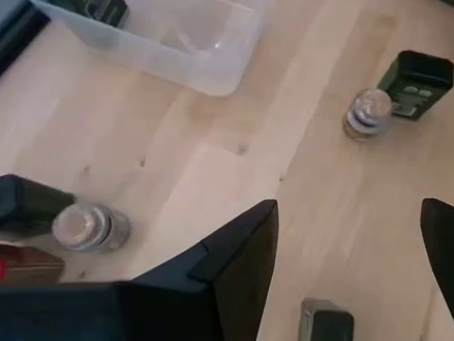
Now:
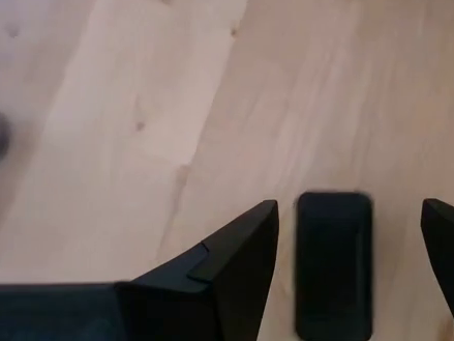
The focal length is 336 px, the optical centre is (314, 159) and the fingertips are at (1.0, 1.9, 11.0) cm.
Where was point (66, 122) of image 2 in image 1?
[169, 226]
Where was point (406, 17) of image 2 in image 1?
[392, 177]
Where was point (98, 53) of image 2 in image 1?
[193, 182]
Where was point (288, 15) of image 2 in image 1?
[317, 170]
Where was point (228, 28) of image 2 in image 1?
[277, 176]
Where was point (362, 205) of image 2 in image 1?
[348, 320]
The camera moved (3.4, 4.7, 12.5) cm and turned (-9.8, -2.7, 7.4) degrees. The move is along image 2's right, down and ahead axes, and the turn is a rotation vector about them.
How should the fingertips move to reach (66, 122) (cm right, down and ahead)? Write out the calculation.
Match in image 1: (169, 226)
Lens distortion: small
With the camera's turn undone = (169, 226) rotated by (9.8, 2.7, -7.4) degrees = (196, 183)
Parallax in x = 196 − 66 = 130 px
Pixels from centre = 196 − 314 = -118 px
Depth = (focal length × move right − pixels from centre × move ahead) / parallax = (336 × 3.4 − (-118) × 12.5) / 130 = (1142.4 − (-1475)) / 130 = 2617.4 / 130 = 20.1 cm
Right of the camera ≈ -15.0 cm
Down from the camera ≈ -2.3 cm
From the fingertips = (right, down, depth) − fingertips = (-15.0, -2.3, 20.1) − (1.0, 1.9, 11.0) = (-16.0, -4.2, 9.1) cm
Between the fingers? no
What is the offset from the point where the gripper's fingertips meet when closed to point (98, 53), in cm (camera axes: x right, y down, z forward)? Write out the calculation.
Match in image 1: (193, 182)
Lens distortion: small
With the camera's turn undone = (193, 182) rotated by (9.8, 2.7, -7.4) degrees = (211, 139)
Parallax in x = 211 − 98 = 113 px
Pixels from centre = 211 − 314 = -103 px
Depth = (focal length × move right − pixels from centre × move ahead) / parallax = (336 × 3.4 − (-103) × 12.5) / 113 = (1142.4 − (-1287.5)) / 113 = 2429.9 / 113 = 21.5 cm
Right of the camera ≈ -14.0 cm
Down from the camera ≈ -6.9 cm
From the fingertips = (right, down, depth) − fingertips = (-14.0, -6.9, 21.5) − (1.0, 1.9, 11.0) = (-15.0, -8.8, 10.5) cm
Between the fingers? no
